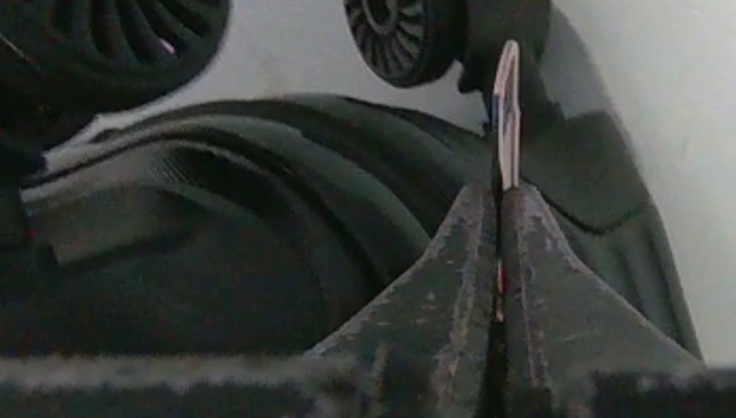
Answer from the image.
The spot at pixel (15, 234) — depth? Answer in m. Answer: 0.173m
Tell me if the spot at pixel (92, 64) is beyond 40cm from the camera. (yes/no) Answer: No
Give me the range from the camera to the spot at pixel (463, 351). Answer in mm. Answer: 83mm
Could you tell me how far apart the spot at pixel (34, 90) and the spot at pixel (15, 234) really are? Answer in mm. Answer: 26mm
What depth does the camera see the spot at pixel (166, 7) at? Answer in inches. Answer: 7.3in
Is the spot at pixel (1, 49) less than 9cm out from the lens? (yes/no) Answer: No
